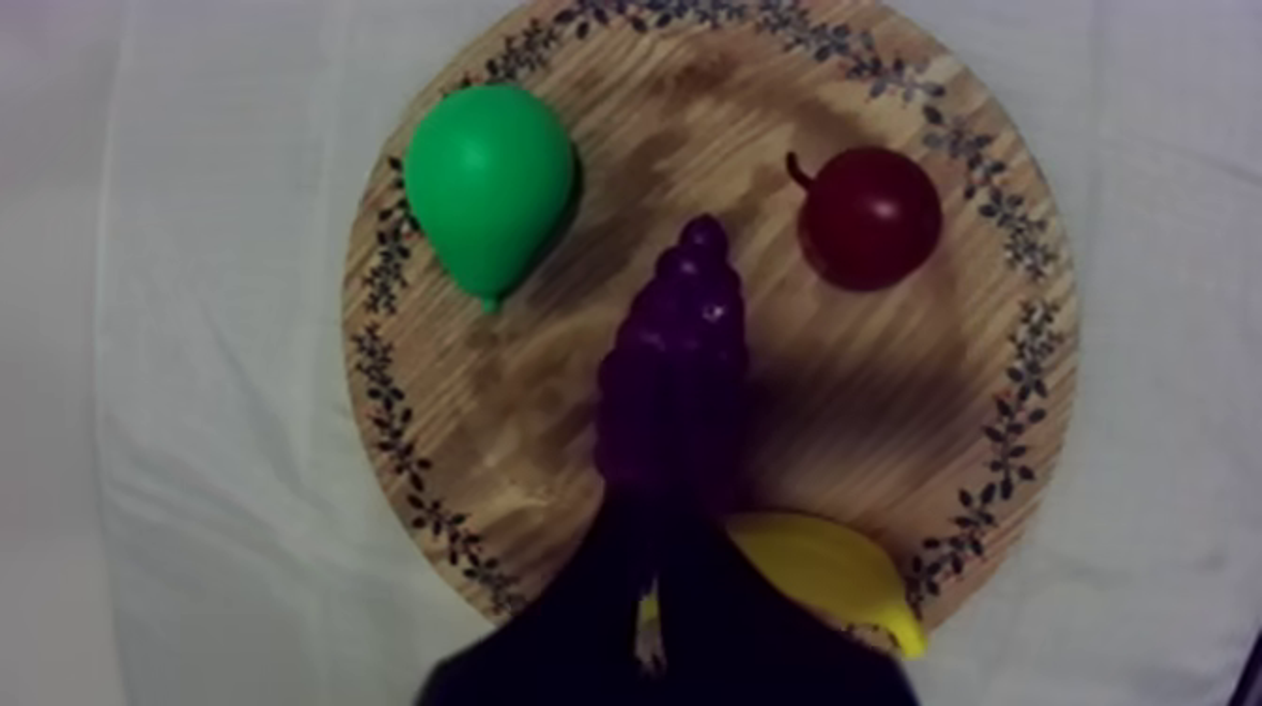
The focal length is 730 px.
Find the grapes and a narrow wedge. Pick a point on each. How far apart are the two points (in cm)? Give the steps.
Grapes: at (677, 357), depth: about 24.9 cm
Narrow wedge: at (827, 573), depth: about 26.5 cm
Gap in the image plane: about 10.3 cm
Depth gap = 26.5 - 24.9 = 1.6 cm
Straight-line distance = sqrt(gap in the image plane^2 + depth gap^2) = sqrt(10.3^2 + 1.6^2) = 10.4 cm
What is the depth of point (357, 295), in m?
0.330
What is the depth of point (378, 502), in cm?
35.7
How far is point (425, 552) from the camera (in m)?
0.341
